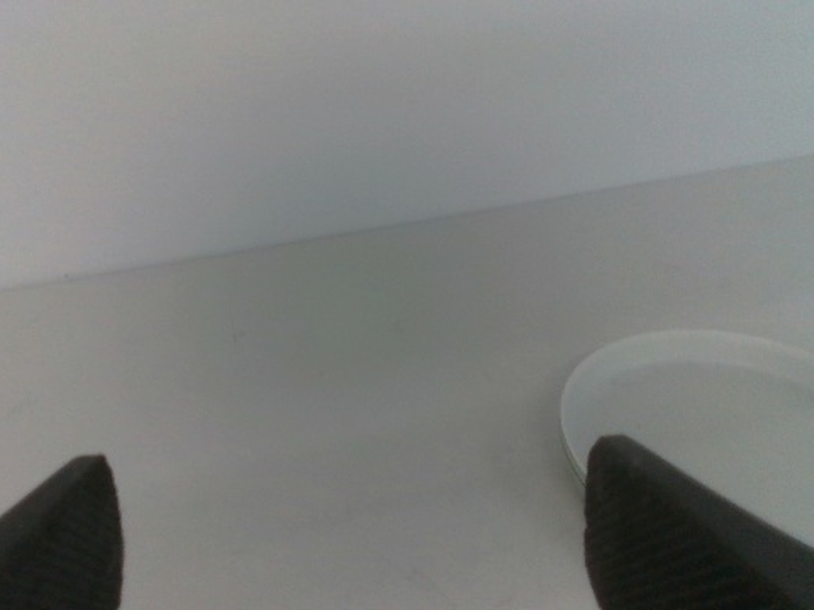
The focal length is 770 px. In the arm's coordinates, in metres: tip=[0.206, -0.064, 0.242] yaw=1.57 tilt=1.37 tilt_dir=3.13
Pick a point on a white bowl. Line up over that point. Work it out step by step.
White bowl: at (741, 424)
Going straight down, the gripper lands: below the image
Offset right in the image ~ 0.246 m
Offset up in the image ~ 0.270 m
Image right, in the arm's axes = (cos(yaw), sin(yaw)) = (cos(1.57), sin(1.57)) = (0.001, 1.000)
Image up, in the arm's axes = (-sin(yaw), cos(yaw)) = (-1.000, 0.001)
Move = offset right * image right + offset up * image up = 0.246 * (0.001, 1.000) + 0.270 * (-1.000, 0.001) = (-0.270, 0.246) m
New position = tip + move = (0.206, -0.064) + (-0.270, 0.246) = (-0.064, 0.182) m
Distance to move = sqrt((-0.270)**2 + 0.246**2) = 0.365 m
Already lined up (within 0.02 m)? 0.365 >= 0.02, so no
